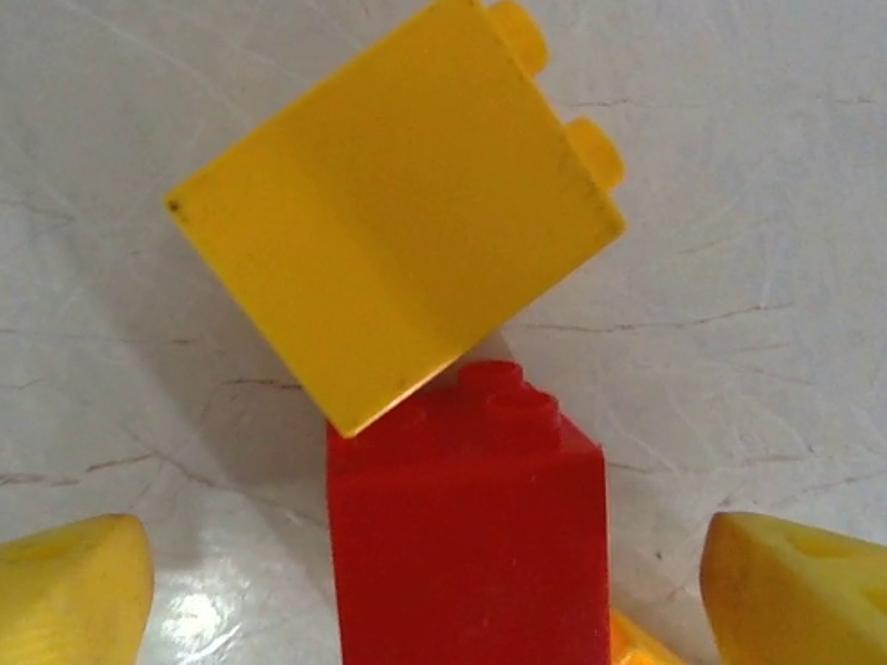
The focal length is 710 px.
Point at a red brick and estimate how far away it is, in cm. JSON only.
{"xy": [466, 554], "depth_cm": 7.9}
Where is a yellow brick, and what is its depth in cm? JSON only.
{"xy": [393, 202], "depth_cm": 7.3}
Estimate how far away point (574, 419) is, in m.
0.112
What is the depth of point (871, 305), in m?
0.116
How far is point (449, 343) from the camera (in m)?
0.076
